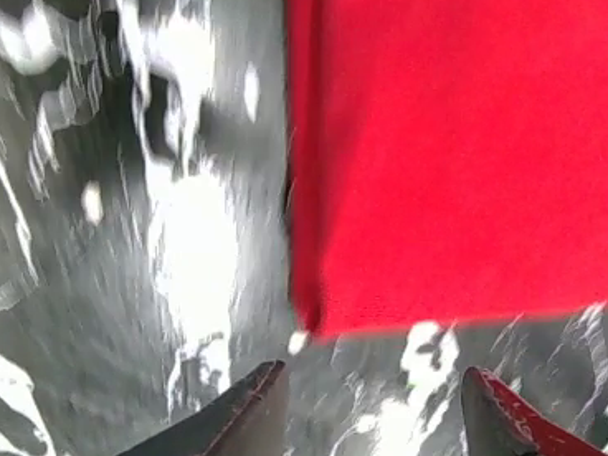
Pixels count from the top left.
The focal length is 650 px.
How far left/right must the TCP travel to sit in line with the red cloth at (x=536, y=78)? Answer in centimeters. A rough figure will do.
5 to the right
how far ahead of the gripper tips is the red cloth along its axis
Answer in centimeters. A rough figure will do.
11
